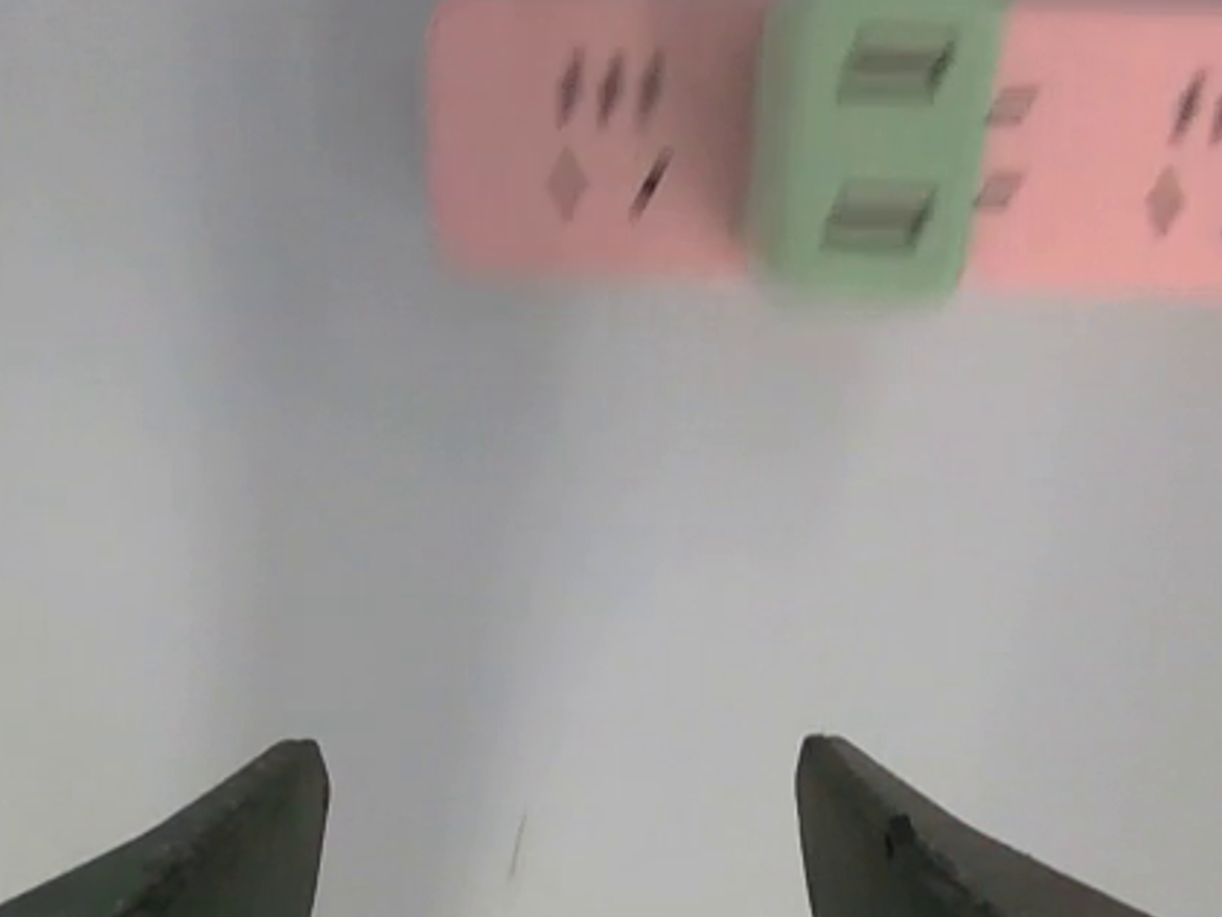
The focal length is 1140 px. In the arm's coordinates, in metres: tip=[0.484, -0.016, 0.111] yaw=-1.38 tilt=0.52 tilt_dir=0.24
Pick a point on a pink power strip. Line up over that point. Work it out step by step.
Pink power strip: pixel (1185, 144)
Where the gripper would land: (574, 548)
Gap right in the picture ≈ 0.100 m
Gap up in the picture ≈ 0.078 m
Picture right, in the arm's axes = (cos(yaw), sin(yaw)) = (cos(-1.38), sin(-1.38)) = (0.190, -0.982)
Picture up, in the arm's axes = (-sin(yaw), cos(yaw)) = (0.982, 0.190)
Move = gap right · picture right + gap up · picture up = 0.100 · (0.190, -0.982) + 0.078 · (0.982, 0.190) = (0.096, -0.083) m
New position = tip + move = (0.484, -0.016) + (0.096, -0.083) = (0.580, -0.099) m
Length of the move = √(0.096² + (-0.083)²) = 0.127 m
Lined up before moving (within 0.02 m)? 0.127 ≥ 0.02, so no
